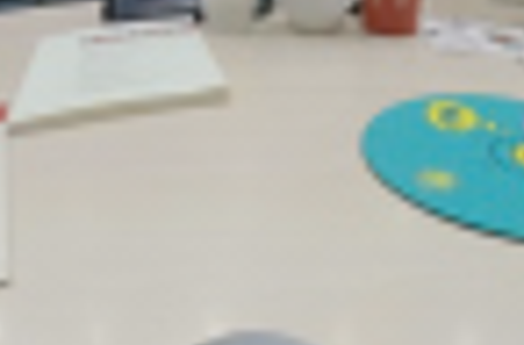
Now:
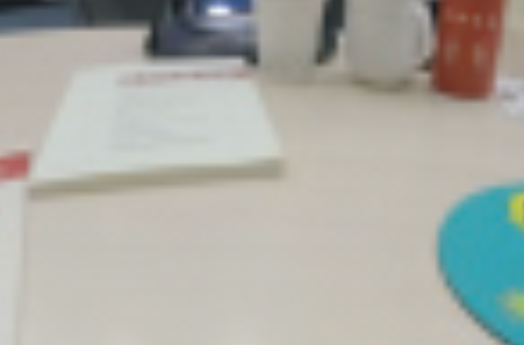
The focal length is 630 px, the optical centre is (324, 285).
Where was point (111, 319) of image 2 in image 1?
[86, 211]
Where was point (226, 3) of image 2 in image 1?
out of view
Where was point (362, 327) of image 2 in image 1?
[296, 201]
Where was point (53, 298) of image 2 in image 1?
[36, 202]
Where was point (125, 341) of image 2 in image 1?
[98, 225]
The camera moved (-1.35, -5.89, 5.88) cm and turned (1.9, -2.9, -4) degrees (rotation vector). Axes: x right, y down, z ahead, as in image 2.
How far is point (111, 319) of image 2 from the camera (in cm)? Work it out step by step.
In image 1: (86, 211)
Lens distortion: too large to triangulate
Depth by eye ≈ 30.7 cm
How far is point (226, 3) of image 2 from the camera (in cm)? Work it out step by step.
In image 1: out of view, so can't triangulate
Depth by eye ≈ 69.6 cm
